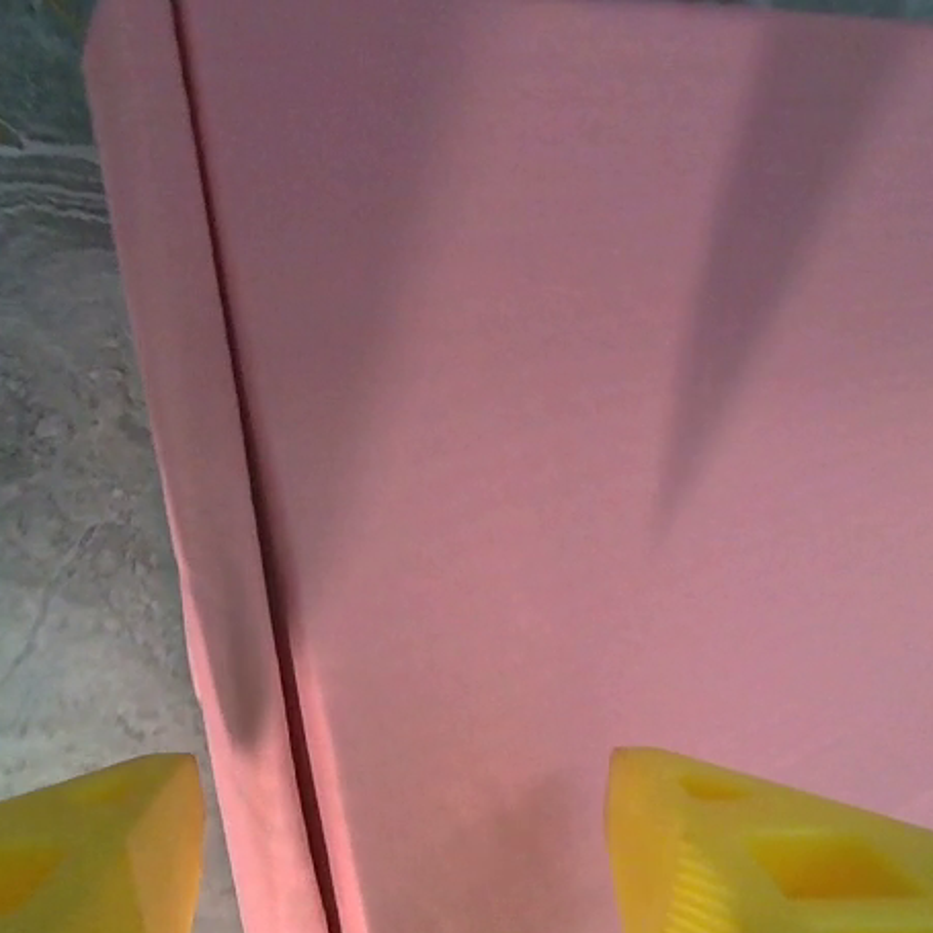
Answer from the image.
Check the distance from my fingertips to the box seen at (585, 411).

6.9 centimetres

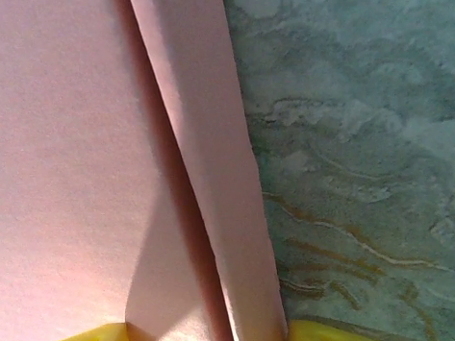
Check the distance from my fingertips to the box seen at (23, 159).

6.9 centimetres

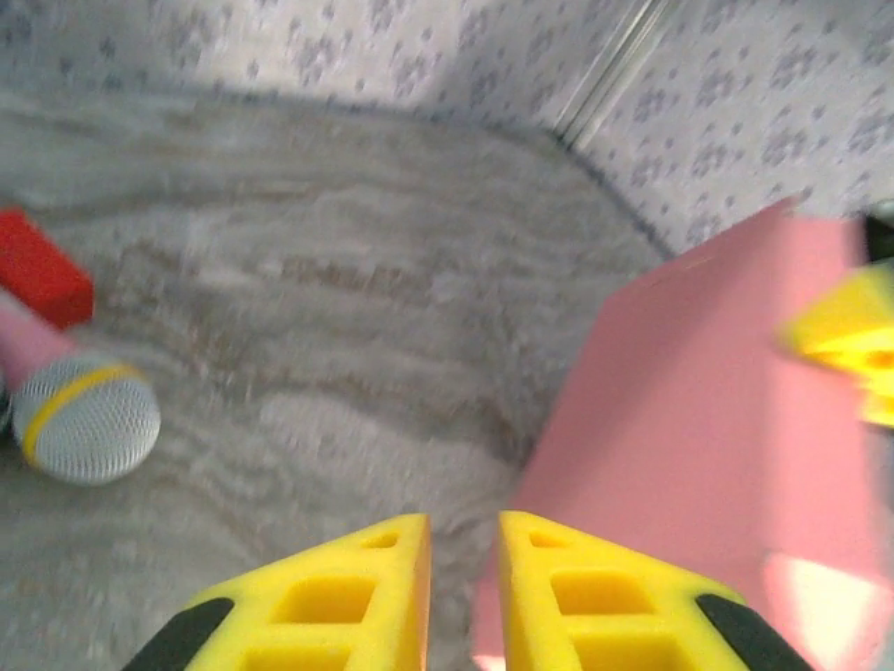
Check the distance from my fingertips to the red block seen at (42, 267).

27.7 centimetres

